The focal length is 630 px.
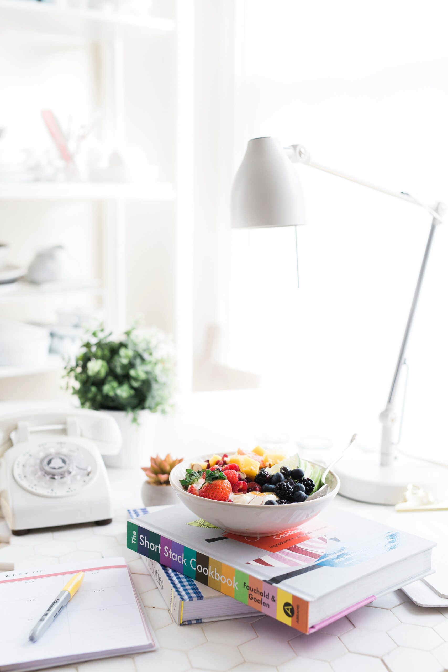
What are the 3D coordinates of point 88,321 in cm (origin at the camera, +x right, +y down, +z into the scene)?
(-45, -5, 211)

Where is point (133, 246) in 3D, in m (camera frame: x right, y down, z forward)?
(-0.35, -0.35, 2.44)

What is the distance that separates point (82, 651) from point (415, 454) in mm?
1080

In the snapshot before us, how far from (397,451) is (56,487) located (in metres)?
0.67

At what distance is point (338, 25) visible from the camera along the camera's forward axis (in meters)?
1.86

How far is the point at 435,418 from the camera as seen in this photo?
1.57 meters

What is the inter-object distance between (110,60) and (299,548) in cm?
191

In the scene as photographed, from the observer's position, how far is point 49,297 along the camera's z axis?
1.97 m

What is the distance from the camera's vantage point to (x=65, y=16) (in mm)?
1895

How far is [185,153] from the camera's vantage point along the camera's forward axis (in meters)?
2.15

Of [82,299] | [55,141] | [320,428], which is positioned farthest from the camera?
[82,299]

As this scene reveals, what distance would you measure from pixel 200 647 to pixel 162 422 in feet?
2.97

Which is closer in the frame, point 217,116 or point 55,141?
point 55,141

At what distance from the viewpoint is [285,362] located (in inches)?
86.1

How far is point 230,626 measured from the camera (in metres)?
0.74

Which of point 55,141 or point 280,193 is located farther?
point 55,141

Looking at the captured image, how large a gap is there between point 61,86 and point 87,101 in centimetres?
10

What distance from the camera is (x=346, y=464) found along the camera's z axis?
1.20 meters

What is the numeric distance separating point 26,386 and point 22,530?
4.55 ft

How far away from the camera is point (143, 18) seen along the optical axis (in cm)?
198

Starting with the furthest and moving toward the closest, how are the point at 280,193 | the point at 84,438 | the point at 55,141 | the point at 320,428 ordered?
the point at 55,141 → the point at 320,428 → the point at 84,438 → the point at 280,193

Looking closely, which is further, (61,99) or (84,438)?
(61,99)

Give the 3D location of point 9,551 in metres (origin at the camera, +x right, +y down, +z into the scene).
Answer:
(-0.32, 0.32, 0.92)
